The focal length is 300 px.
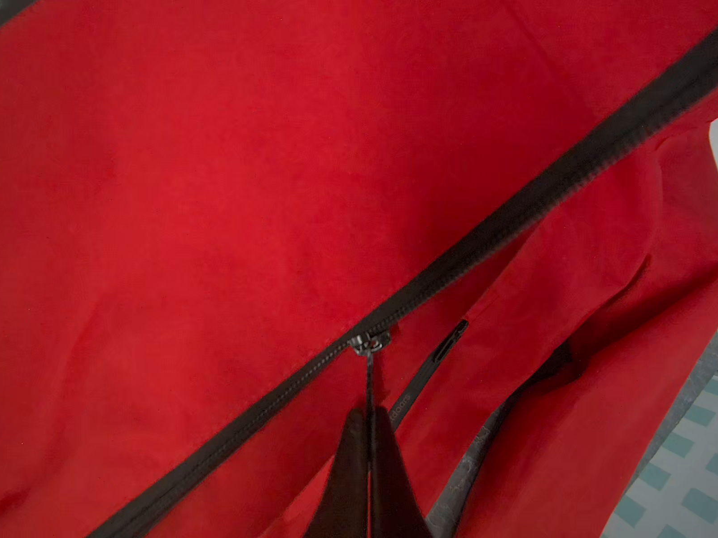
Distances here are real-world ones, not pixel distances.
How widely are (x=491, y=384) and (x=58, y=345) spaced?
0.258 metres

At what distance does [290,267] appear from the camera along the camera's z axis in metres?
0.086

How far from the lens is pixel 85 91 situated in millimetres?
82

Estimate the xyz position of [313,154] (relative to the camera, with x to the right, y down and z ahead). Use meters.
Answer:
(-0.013, -0.030, 0.083)

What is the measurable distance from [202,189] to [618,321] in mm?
324

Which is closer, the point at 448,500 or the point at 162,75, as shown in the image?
the point at 162,75

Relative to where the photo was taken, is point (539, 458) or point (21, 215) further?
point (539, 458)

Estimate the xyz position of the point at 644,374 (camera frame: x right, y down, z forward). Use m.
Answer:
(0.232, 0.080, 0.239)

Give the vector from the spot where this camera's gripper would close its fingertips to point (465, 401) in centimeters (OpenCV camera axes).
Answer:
(8.2, 5.0, 14.4)

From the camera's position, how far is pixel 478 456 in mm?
279

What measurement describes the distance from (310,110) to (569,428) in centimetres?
29.7

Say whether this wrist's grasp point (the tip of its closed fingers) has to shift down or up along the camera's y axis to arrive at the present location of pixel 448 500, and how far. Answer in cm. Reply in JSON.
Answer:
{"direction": "down", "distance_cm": 14.5}

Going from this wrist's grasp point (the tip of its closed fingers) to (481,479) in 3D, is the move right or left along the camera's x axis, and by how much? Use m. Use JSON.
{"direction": "right", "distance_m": 0.107}

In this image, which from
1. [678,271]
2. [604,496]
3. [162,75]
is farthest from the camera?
[604,496]

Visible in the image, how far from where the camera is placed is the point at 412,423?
22.7 centimetres

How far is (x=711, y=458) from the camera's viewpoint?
39.6cm

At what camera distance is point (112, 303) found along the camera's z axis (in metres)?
0.089

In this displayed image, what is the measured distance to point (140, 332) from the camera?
9.0cm

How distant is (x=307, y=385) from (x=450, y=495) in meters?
0.255

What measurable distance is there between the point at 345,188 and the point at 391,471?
0.217ft

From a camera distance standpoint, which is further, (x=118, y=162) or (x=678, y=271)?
(x=678, y=271)

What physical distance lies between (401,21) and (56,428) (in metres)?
0.148

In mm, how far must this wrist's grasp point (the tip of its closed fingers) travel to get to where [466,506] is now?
246

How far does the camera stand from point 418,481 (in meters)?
0.225

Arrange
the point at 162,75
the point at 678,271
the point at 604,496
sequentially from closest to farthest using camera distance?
the point at 162,75, the point at 678,271, the point at 604,496

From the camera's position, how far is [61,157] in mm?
84

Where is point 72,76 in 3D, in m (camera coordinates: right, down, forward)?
(-0.076, -0.048, 0.081)
